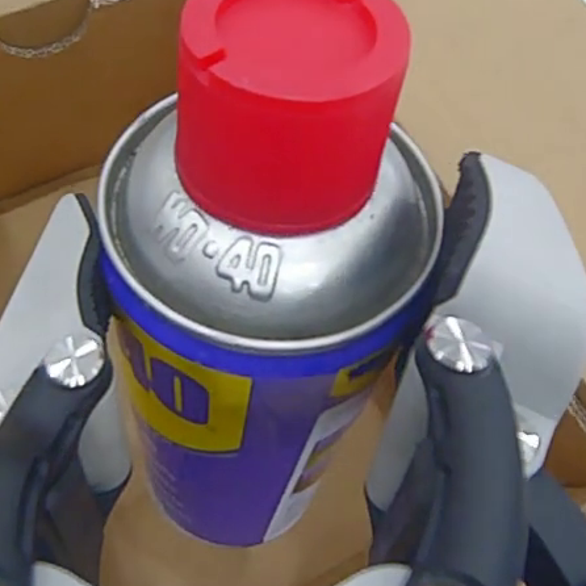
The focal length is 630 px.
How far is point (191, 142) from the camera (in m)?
0.093
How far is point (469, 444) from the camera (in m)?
0.074
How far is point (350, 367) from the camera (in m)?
0.101
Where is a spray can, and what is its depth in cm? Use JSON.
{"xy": [268, 214], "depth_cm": 9.2}
